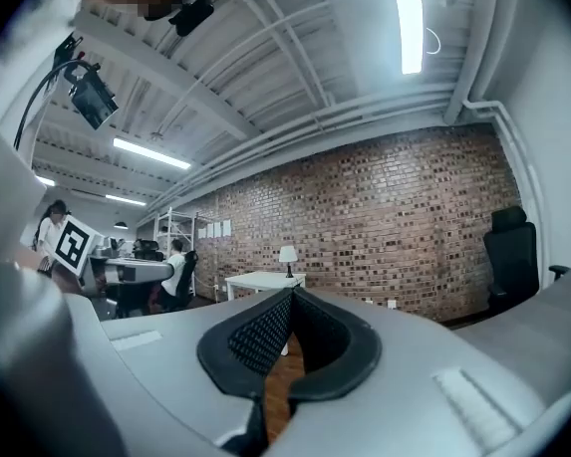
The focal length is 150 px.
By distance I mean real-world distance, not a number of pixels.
- Could you work out the distance between point 234,181 and point 181,281? Answer in a sentence.
- A string stretched from point 234,181 to point 181,281 would measure 1.9 m.
- Could you work out the distance between point 373,204 and point 429,234? Answer in a sentence.
- A string stretched from point 373,204 to point 429,234 would measure 0.7 m.
- Could you work out the distance between point 377,222 and point 176,176? Answer in a sentence.
- A string stretched from point 377,222 to point 176,176 would measure 4.5 m.
- Checking: how far is point 373,204 from my camera right now? Answer in a sentence.
- Point 373,204 has a depth from the camera of 1.5 m.
- depth check: point 176,176 vs point 377,222, which is farther
Answer in a sentence.
- Checking point 176,176 against point 377,222, the farther from the camera turns out to be point 176,176.
- What's farther from the viewpoint: point 181,281 or point 429,234? Answer in a sentence.
- Of the pair point 181,281 and point 429,234, the one farther out is point 181,281.
